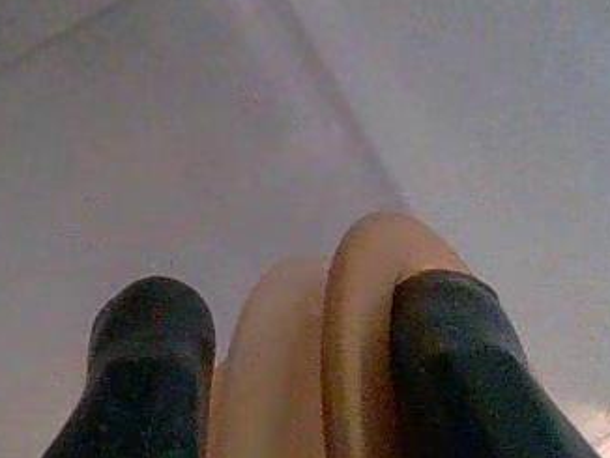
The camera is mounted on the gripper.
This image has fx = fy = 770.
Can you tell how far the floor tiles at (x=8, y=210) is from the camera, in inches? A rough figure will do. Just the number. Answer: 27
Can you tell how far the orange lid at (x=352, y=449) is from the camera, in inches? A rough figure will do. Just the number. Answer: 3
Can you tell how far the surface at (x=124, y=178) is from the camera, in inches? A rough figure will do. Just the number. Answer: 28
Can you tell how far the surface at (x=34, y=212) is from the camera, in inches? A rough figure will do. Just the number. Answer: 27
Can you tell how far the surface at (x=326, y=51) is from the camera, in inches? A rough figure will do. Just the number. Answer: 29
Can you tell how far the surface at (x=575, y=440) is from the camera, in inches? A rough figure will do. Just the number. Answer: 3
